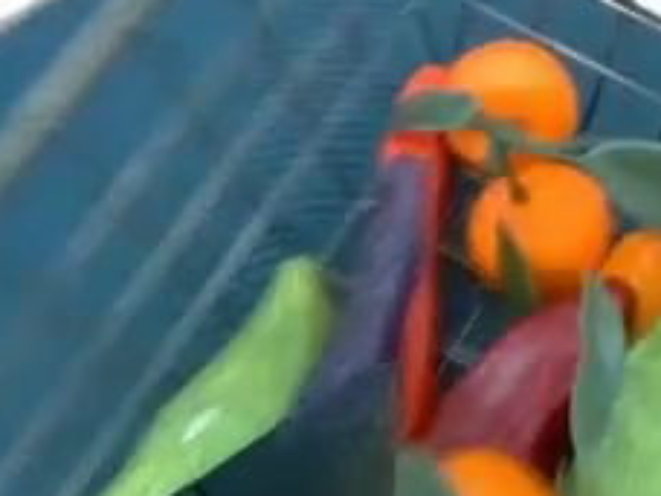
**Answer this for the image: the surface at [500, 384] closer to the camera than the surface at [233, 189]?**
yes

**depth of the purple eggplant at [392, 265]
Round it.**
26 cm

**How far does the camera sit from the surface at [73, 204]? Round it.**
33 cm

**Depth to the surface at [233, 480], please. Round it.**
8 cm

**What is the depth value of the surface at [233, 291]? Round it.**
32 cm

